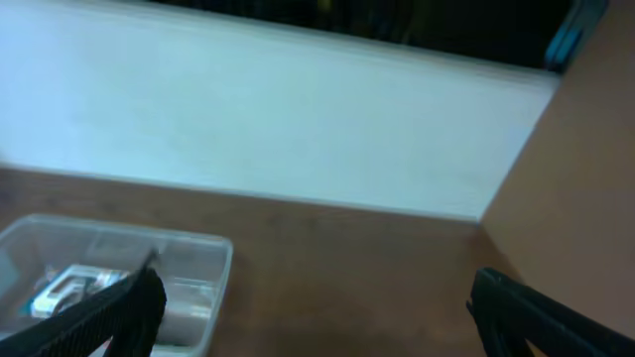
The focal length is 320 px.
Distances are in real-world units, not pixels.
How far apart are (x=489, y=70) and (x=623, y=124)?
0.24m

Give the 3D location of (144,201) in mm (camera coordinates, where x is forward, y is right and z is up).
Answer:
(699, -371, -54)

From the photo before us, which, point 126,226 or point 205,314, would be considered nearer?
point 205,314

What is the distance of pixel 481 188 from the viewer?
80.3 centimetres

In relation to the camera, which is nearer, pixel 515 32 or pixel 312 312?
pixel 312 312

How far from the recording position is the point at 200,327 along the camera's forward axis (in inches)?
18.80

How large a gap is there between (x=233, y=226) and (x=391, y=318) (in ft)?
1.17

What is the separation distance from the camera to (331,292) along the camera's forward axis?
57.4 cm

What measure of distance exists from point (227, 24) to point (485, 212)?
0.76 m

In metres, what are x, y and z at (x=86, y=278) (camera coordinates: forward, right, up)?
(0.482, -0.344, -0.153)

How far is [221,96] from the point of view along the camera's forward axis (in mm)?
654

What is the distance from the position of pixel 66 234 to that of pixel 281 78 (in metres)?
0.45

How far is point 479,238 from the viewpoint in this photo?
2.589ft

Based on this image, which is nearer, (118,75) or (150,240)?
(150,240)

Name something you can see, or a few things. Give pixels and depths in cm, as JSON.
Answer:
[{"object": "container", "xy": [203, 260], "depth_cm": 51.2}, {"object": "pale wall", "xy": [279, 130], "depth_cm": 69.8}]

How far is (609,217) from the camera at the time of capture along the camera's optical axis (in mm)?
532

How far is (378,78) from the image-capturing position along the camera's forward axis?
649 mm

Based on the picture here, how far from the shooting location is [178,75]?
0.63 metres
